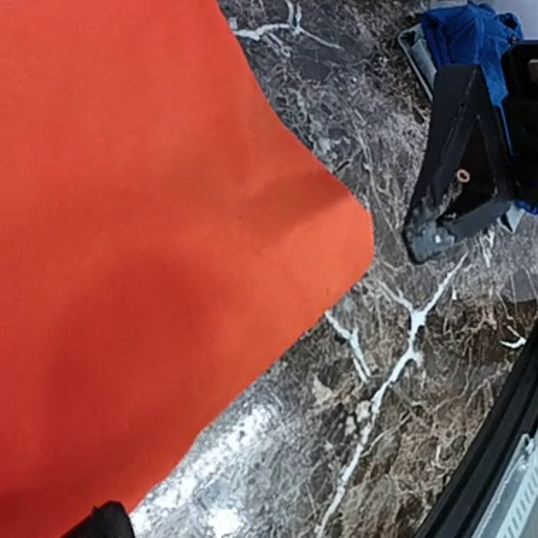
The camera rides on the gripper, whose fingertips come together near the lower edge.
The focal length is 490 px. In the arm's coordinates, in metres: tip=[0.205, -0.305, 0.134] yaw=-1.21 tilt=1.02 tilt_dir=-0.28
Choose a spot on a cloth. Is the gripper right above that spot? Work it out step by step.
Cloth: pixel (95, 227)
Going straight down, the gripper lands at: (134, 480)
Offset right in the picture ~ -0.034 m
Offset up in the picture ~ 0.088 m
Picture right, in the arm's axes = (cos(yaw), sin(yaw)) = (cos(-1.21), sin(-1.21)) = (0.353, -0.936)
Picture up, in the arm's axes = (-sin(yaw), cos(yaw)) = (0.936, 0.353)
Move = offset right * picture right + offset up * picture up = -0.034 * (0.353, -0.936) + 0.088 * (0.936, 0.353) = (0.070, 0.063) m
Target = tip + move = (0.205, -0.305) + (0.070, 0.063) = (0.275, -0.242) m
Length of the move = sqrt(0.070**2 + 0.063**2) = 0.094 m
Lined up (within 0.02 m)? 0.094 >= 0.02, so no
